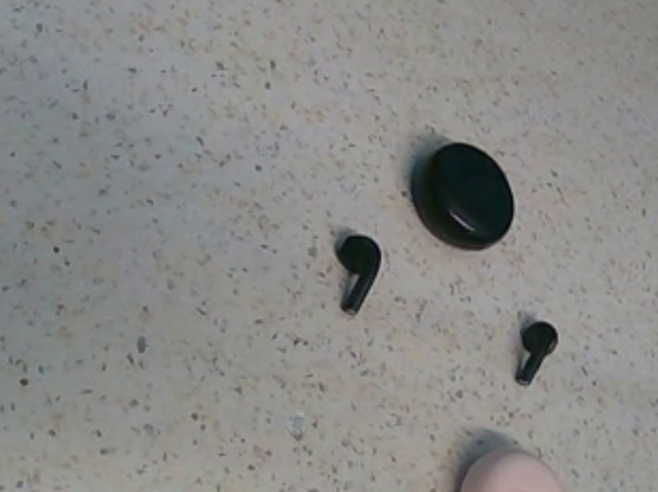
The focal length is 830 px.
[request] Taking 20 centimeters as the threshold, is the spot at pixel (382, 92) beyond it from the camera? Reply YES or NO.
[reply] YES
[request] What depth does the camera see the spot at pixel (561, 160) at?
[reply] 45.0 centimeters
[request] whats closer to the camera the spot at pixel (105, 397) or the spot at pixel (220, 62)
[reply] The spot at pixel (105, 397)
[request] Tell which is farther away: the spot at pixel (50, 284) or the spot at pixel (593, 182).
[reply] The spot at pixel (593, 182)
